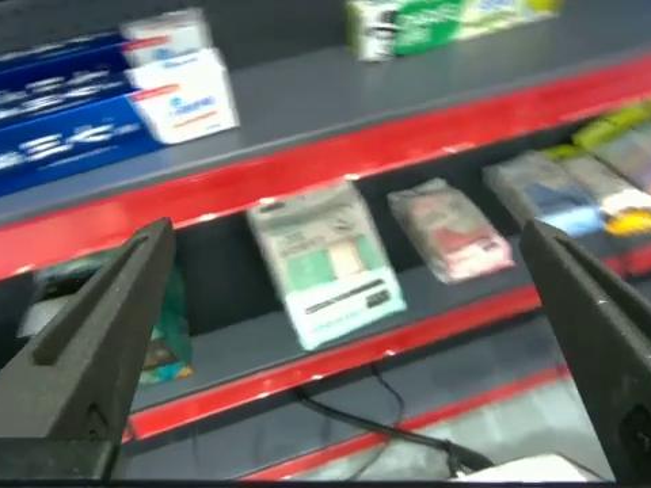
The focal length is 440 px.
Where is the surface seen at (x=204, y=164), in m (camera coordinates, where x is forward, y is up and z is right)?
(0.355, 0.062, -0.096)

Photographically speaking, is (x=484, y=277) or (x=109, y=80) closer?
(x=109, y=80)

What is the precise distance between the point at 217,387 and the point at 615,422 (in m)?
0.648

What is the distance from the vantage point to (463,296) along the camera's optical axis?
741mm

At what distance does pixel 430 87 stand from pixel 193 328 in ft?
1.742

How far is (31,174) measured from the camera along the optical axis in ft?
1.149

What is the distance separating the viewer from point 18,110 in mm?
332

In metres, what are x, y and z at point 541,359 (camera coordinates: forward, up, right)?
(1.084, -0.282, 0.524)

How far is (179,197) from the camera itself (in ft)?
1.172

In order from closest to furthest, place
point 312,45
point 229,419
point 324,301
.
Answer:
point 312,45
point 324,301
point 229,419

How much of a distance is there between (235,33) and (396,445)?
0.912 meters

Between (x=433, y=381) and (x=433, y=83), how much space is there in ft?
2.701

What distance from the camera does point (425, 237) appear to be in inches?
30.87

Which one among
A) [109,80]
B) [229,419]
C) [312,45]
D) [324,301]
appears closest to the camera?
[109,80]

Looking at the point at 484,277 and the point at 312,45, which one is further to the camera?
the point at 484,277

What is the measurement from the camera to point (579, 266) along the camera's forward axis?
0.373ft

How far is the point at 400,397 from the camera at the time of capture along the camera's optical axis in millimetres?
1038

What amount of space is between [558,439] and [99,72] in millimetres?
1196

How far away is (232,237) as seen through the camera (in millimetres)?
770

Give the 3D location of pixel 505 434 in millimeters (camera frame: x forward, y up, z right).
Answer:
(1085, -465, 438)

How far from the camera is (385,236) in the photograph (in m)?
0.823

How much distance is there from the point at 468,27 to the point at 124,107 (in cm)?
34.0

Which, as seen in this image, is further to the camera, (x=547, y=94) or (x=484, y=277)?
(x=484, y=277)
